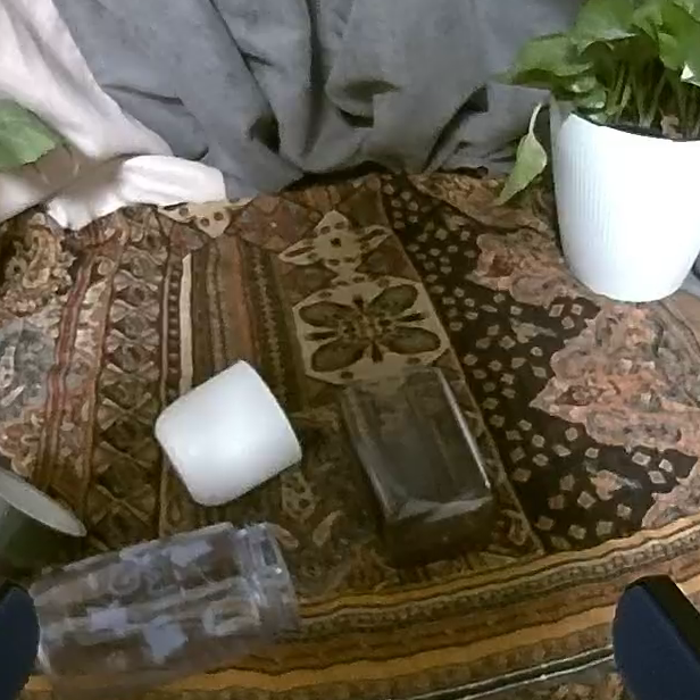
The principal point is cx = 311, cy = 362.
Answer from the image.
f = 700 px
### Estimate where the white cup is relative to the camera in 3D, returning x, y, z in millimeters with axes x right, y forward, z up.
[-51, 376, -31]

